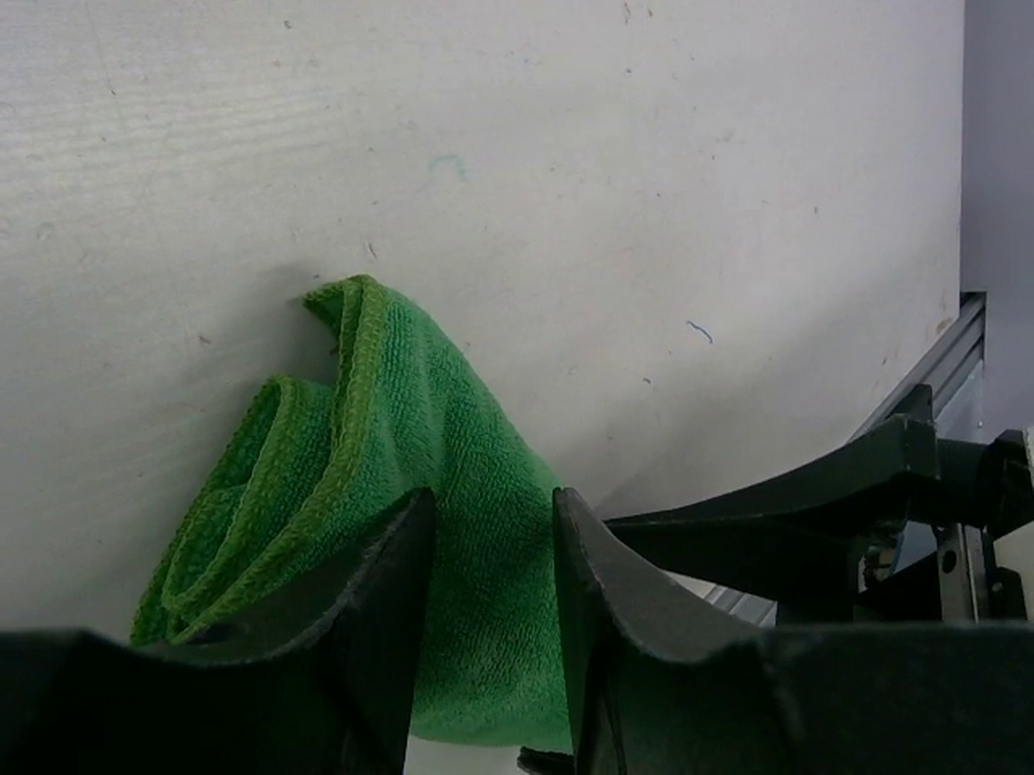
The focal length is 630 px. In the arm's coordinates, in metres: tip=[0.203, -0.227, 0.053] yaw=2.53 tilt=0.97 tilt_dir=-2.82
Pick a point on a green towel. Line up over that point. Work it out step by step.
Green towel: at (317, 459)
Where the gripper would land: (492, 496)
Offset right in the image: about -0.036 m
Offset up in the image: about 0.011 m
Image right, in the arm's axes = (cos(yaw), sin(yaw)) = (cos(2.53), sin(2.53)) = (-0.819, 0.574)
Image up, in the arm's axes = (-sin(yaw), cos(yaw)) = (-0.574, -0.819)
Move = offset right * image right + offset up * image up = -0.036 * (-0.819, 0.574) + 0.011 * (-0.574, -0.819) = (0.023, -0.030) m
Goal = tip + move = (0.203, -0.227) + (0.023, -0.030) = (0.226, -0.257) m
Length of the move = sqrt(0.023^2 + (-0.030)^2) = 0.038 m
Lined up to begin with (within 0.02 m)? 0.038 >= 0.02, so no
